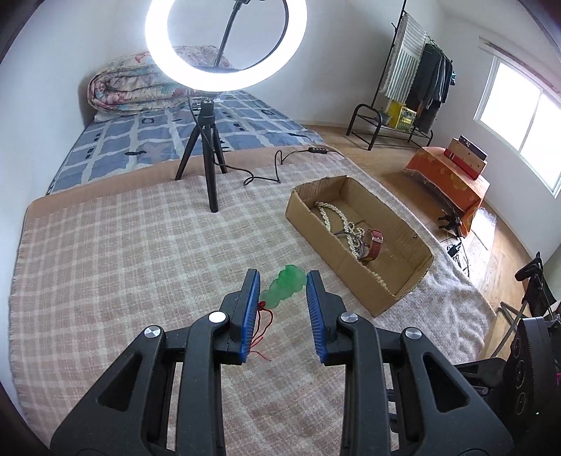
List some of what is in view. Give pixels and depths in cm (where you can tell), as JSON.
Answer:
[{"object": "cream bead necklace", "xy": [351, 238]}, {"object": "red-strapped wristwatch", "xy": [372, 244], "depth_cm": 33.5}]

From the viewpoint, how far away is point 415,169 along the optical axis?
1.540 metres

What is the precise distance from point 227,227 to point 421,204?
146.3cm

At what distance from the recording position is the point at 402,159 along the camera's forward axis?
1950mm

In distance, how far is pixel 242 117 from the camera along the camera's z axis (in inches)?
33.91

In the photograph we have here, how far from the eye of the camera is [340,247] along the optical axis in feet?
1.018

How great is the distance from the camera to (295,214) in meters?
0.383

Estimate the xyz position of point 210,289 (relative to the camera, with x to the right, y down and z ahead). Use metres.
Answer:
(-0.099, 0.095, 0.282)

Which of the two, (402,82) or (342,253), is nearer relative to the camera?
(342,253)

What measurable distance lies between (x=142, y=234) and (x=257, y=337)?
25.1 centimetres

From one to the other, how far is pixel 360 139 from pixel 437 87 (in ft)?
3.700

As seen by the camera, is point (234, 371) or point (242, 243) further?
point (242, 243)

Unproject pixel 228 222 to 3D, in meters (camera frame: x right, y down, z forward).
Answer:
(-0.096, 0.002, 0.382)

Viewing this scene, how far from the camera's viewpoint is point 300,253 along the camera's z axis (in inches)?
14.11

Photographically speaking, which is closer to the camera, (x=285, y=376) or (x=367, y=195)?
(x=285, y=376)

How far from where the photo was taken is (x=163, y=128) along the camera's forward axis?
665 mm

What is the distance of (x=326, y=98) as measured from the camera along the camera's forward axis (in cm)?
185.5

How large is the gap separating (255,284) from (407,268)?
381mm
